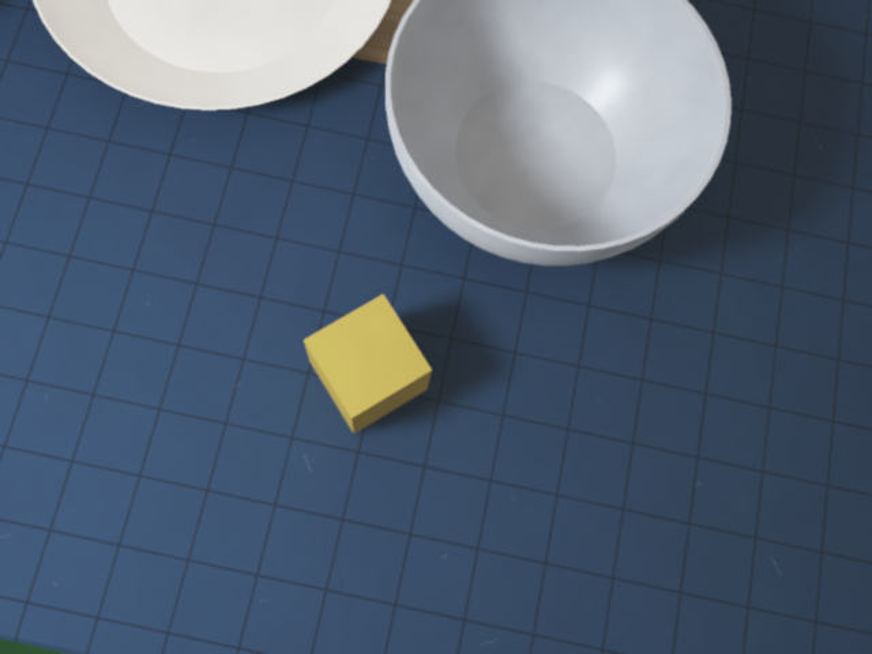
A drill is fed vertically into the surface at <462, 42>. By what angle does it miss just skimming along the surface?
35°
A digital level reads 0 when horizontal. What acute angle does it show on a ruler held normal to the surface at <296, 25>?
90°
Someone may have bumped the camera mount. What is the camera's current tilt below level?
74°
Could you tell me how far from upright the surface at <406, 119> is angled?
29°
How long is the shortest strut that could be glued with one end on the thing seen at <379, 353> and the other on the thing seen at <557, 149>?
4.5cm
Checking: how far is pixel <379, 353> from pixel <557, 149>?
16.2cm
